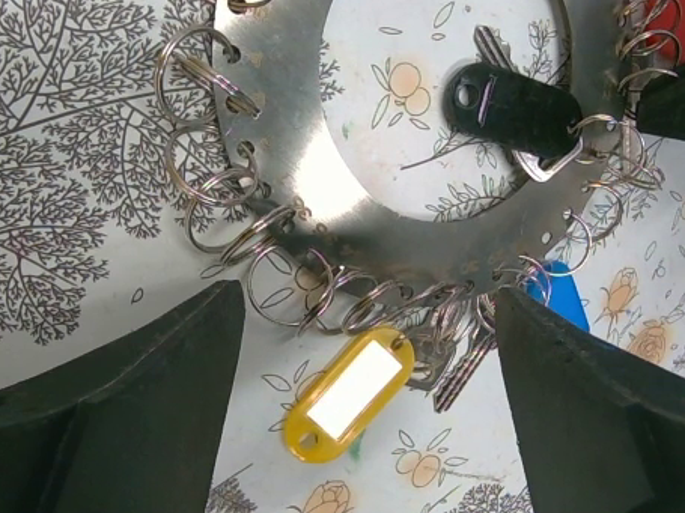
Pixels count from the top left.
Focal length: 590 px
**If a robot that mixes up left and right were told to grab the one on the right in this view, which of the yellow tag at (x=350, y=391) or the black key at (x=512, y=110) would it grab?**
the yellow tag

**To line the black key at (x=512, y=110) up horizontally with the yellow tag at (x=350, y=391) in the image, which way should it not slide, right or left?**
right

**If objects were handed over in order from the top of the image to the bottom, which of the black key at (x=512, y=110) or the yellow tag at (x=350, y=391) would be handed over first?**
the black key

